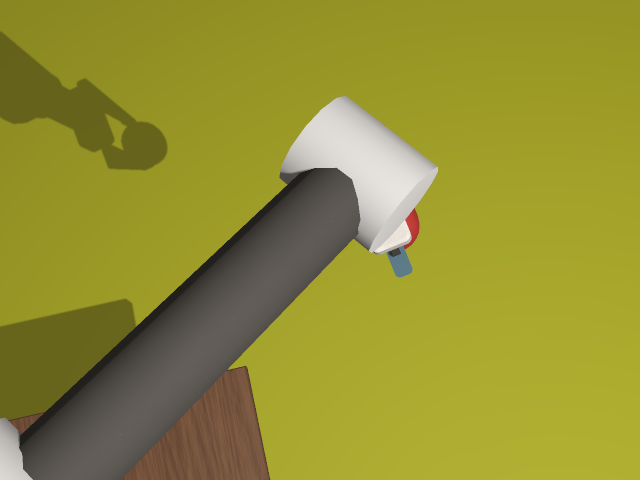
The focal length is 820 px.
Query: Work out which of the spot at <343, 80> and the spot at <368, 202> is closer to the camera. Reply in plain English.
Result: It looks like the spot at <368, 202> is nearer.
Query: How far into the scene is the spot at <283, 330>, counting from the camera? Reply in plain English.
Result: The camera is 6.7 feet from the spot at <283, 330>.
Query: please estimate depth for the spot at <135, 397>
Reply in plain English.
Result: Close to 1.5 feet.
Query: What's the camera depth reading for the spot at <397, 344>? Reply in plain English.
Result: Somewhere near 6.7 feet.
Query: If you measured straight from the spot at <368, 202> to the spot at <426, 228> with a ruler, what would you get? Reply in plain English.
Result: Roughly 5.3 feet in a straight line.
Query: How far off is the spot at <369, 82> from whoever took this picture? Reply in plain English.
Result: Maybe 7.4 feet.
Query: Compute the depth of the spot at <426, 228> in camera coordinates. Reply in plain English.
Result: Roughly 7.0 feet.
